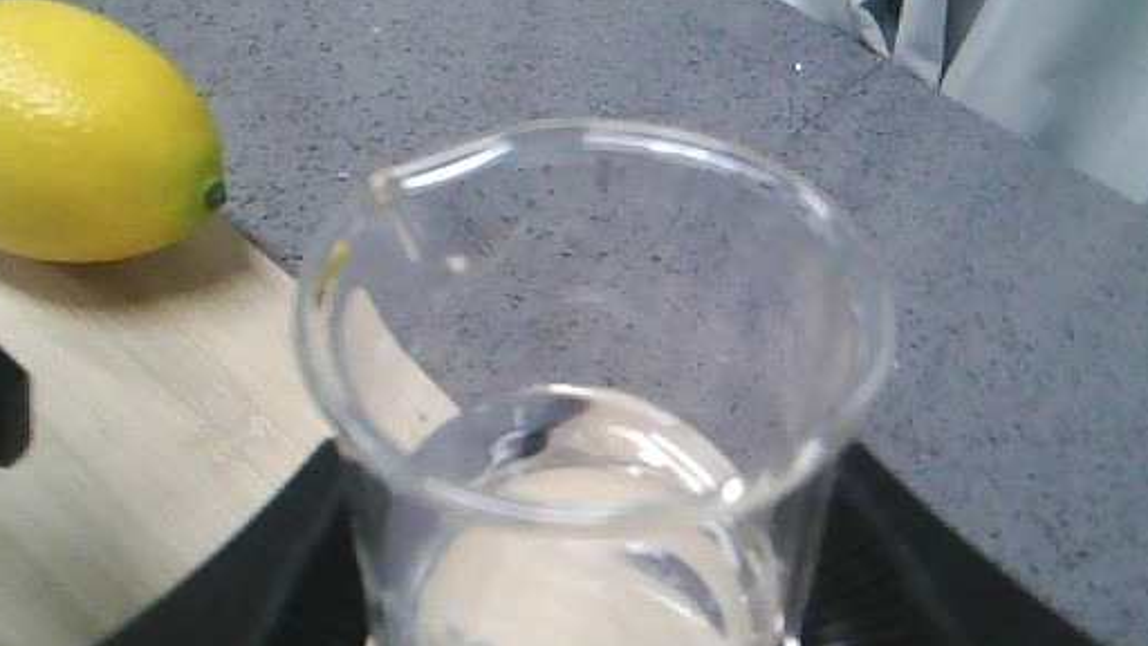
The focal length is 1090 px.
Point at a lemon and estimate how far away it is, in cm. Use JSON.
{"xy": [30, 117], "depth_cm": 25.7}
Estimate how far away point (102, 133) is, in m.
0.26
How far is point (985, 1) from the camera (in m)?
0.50
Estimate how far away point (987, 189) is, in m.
0.47
